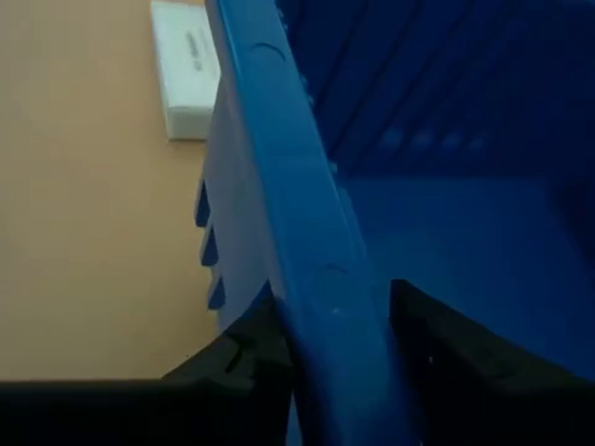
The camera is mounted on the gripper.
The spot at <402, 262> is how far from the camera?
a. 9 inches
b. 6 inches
a

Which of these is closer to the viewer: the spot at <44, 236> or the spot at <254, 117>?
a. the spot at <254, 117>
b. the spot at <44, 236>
a

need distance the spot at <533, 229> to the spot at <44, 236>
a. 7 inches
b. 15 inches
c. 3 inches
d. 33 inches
b

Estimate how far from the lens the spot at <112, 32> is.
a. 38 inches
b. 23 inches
b

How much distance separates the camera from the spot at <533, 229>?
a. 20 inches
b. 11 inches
b

